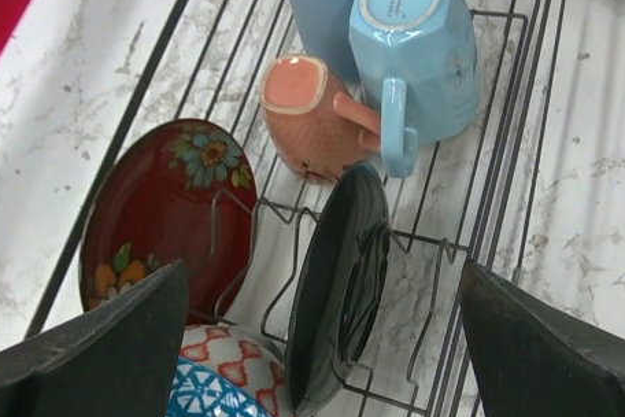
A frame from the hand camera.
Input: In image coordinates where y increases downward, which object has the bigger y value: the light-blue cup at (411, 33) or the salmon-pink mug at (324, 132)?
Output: The salmon-pink mug
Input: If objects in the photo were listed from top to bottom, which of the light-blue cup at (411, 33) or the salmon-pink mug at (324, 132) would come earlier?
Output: The light-blue cup
